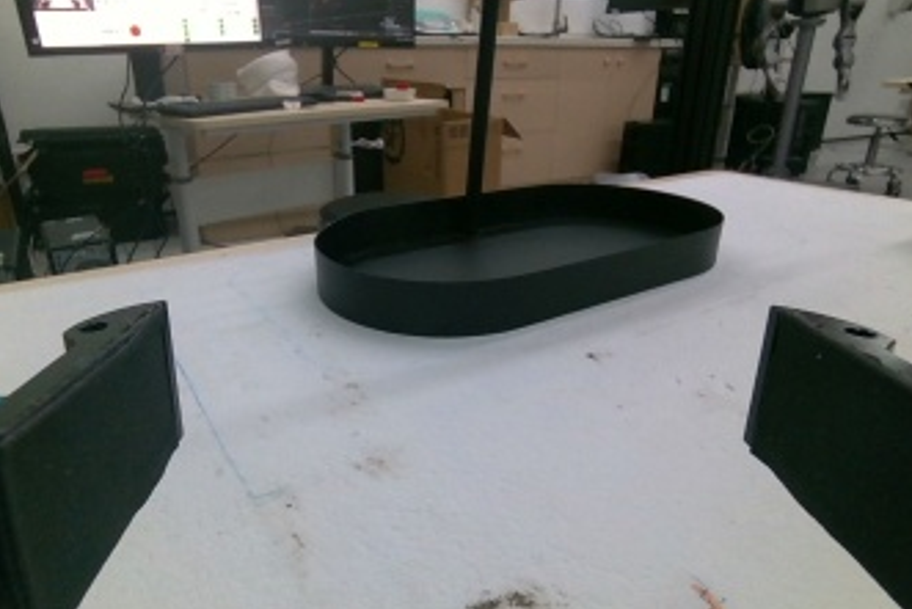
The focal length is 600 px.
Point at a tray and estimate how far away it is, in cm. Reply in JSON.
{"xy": [464, 265], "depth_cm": 40.4}
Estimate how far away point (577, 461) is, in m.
0.213
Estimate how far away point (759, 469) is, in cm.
20.7
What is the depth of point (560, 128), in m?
3.178
